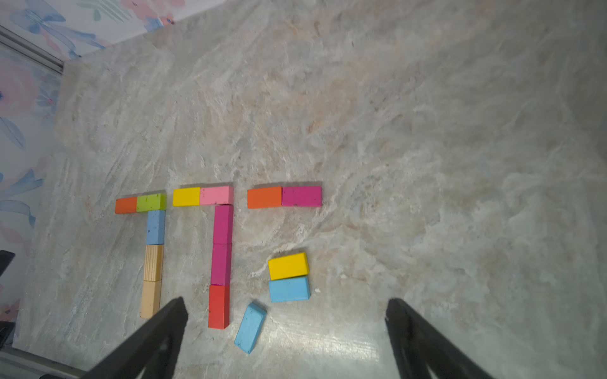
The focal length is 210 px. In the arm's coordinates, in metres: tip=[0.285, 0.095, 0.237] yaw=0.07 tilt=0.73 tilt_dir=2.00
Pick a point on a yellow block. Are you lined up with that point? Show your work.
Yellow block: pixel (289, 266)
Going straight down, the gripper lands at: (338, 260)
Offset right in the picture ≈ -0.069 m
Offset up in the picture ≈ -0.009 m
Picture right, in the arm's axes = (cos(yaw), sin(yaw)) = (cos(0.07), sin(0.07)) = (0.998, 0.070)
Picture up, in the arm's axes = (-sin(yaw), cos(yaw)) = (-0.070, 0.998)
Move = offset right × picture right + offset up × picture up = -0.069 × (0.998, 0.070) + (-0.009) × (-0.070, 0.998) = (-0.068, -0.014) m
Target = tip + move = (0.285, 0.095) + (-0.068, -0.014) = (0.217, 0.081) m
Distance to move = √((-0.068)² + (-0.014)²) = 0.069 m
Lined up (within 0.02 m)? 0.069 ≥ 0.02, so no
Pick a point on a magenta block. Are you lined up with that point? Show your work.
Magenta block: pixel (298, 196)
Going straight down, the gripper lands at: (338, 260)
Offset right in the picture ≈ -0.055 m
Offset up in the picture ≈ 0.087 m
Picture right, in the arm's axes = (cos(yaw), sin(yaw)) = (cos(0.07), sin(0.07)) = (0.998, 0.070)
Picture up, in the arm's axes = (-sin(yaw), cos(yaw)) = (-0.070, 0.998)
Move = offset right × picture right + offset up × picture up = -0.055 × (0.998, 0.070) + 0.087 × (-0.070, 0.998) = (-0.061, 0.083) m
Target = tip + move = (0.285, 0.095) + (-0.061, 0.083) = (0.224, 0.178) m
Distance to move = √((-0.061)² + 0.083²) = 0.103 m
Lined up (within 0.02 m)? 0.103 ≥ 0.02, so no
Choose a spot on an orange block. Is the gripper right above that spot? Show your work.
Orange block: pixel (262, 198)
Going straight down, the gripper lands at: (338, 260)
Offset right in the picture ≈ -0.114 m
Offset up in the picture ≈ 0.087 m
Picture right, in the arm's axes = (cos(yaw), sin(yaw)) = (cos(0.07), sin(0.07)) = (0.998, 0.070)
Picture up, in the arm's axes = (-sin(yaw), cos(yaw)) = (-0.070, 0.998)
Move = offset right × picture right + offset up × picture up = -0.114 × (0.998, 0.070) + 0.087 × (-0.070, 0.998) = (-0.120, 0.079) m
Target = tip + move = (0.285, 0.095) + (-0.120, 0.079) = (0.165, 0.174) m
Distance to move = √((-0.120)² + 0.079²) = 0.144 m
Lined up (within 0.02 m)? 0.144 ≥ 0.02, so no
